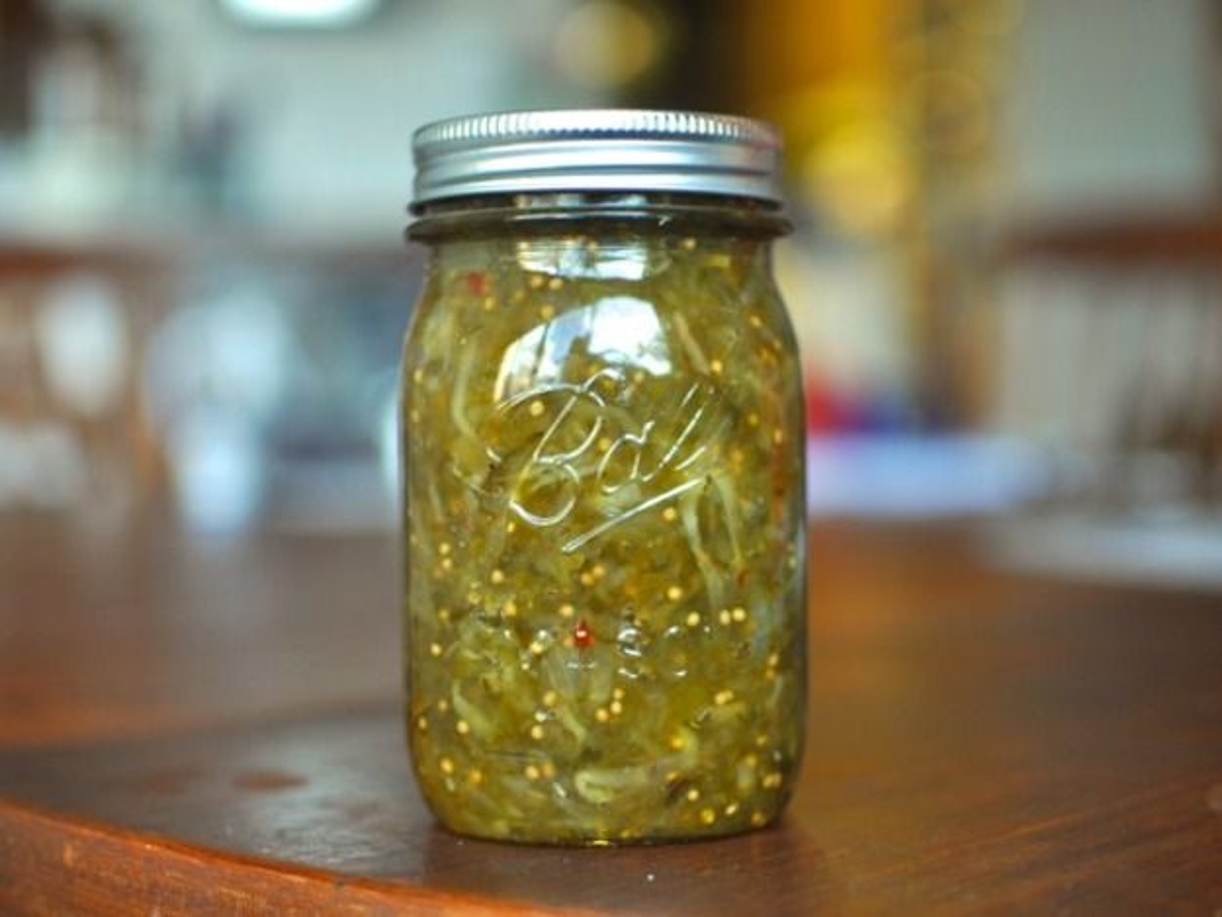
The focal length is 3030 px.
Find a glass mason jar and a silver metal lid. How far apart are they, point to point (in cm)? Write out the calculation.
Glass mason jar: at (603, 481), depth ≈ 70.7 cm
Silver metal lid: at (597, 155), depth ≈ 71.0 cm
Offset across the image ≈ 7.7 cm
Depth offset = 71.0 − 70.7 = 0.3 cm
Straight-line distance = √(offset across the image² + depth offset²) = √(7.7² + 0.3²) = 7.7 cm
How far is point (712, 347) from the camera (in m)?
0.72
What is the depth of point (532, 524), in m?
0.71
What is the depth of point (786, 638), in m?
0.74
